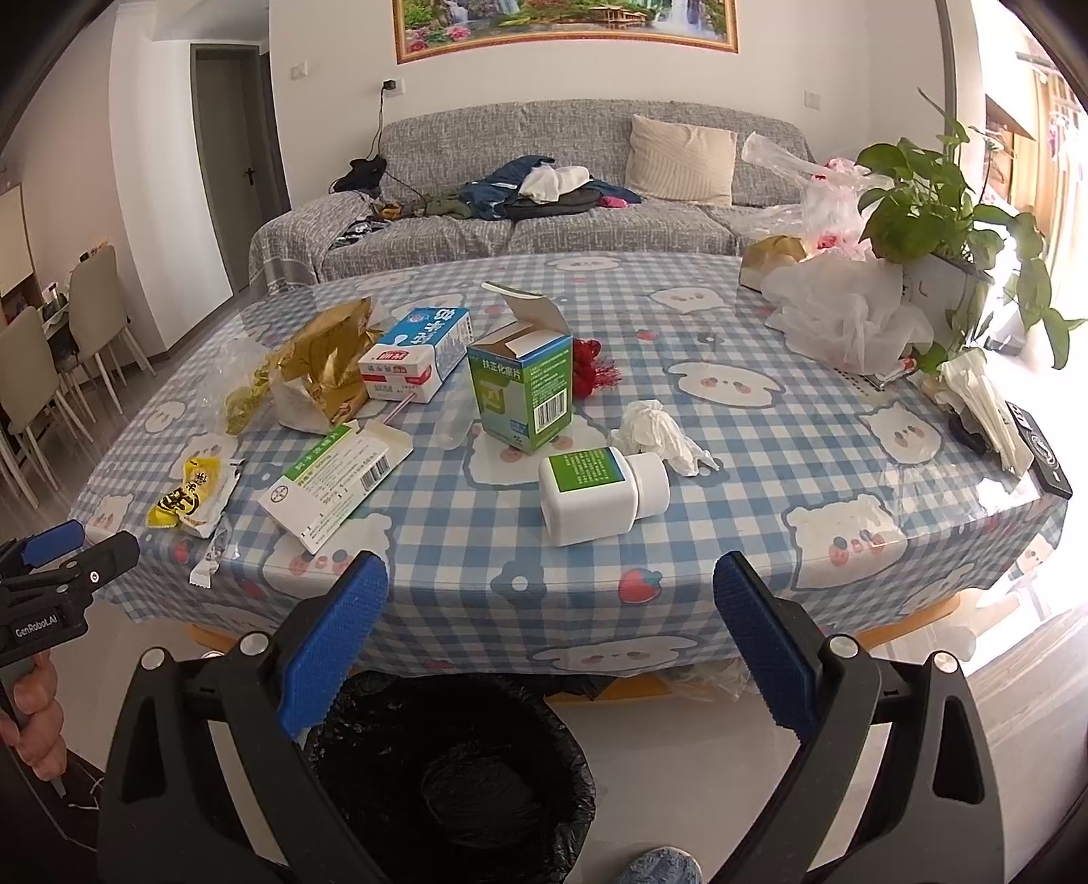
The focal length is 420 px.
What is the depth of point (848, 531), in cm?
22.6
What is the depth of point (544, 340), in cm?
26.5
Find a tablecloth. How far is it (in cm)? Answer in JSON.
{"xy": [749, 422], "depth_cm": 31.4}
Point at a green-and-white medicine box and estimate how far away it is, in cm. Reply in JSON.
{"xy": [524, 388], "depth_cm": 25.9}
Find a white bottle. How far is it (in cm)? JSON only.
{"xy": [599, 494], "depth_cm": 21.6}
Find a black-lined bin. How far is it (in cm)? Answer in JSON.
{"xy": [449, 776], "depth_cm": 44.3}
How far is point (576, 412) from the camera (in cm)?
33.3
